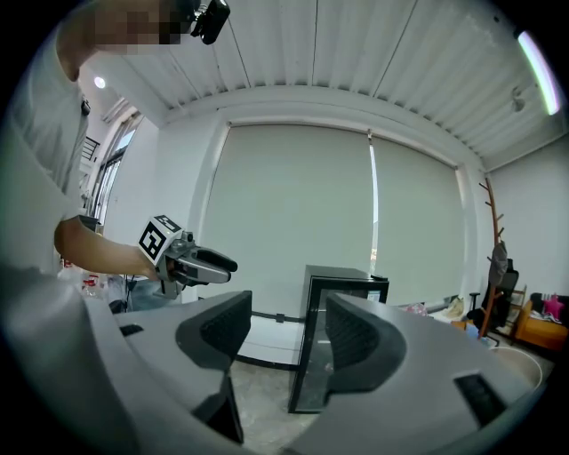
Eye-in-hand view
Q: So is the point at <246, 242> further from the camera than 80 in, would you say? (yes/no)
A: No
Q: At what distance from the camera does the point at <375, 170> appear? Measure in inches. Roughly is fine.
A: It's about 48 in away.
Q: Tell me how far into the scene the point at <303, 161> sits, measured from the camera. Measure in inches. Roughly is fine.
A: Close to 50 in.
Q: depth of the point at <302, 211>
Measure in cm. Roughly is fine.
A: Maybe 122 cm.
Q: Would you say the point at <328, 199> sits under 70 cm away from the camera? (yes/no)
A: No
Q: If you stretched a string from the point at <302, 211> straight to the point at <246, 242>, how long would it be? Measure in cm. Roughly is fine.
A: Roughly 59 cm.
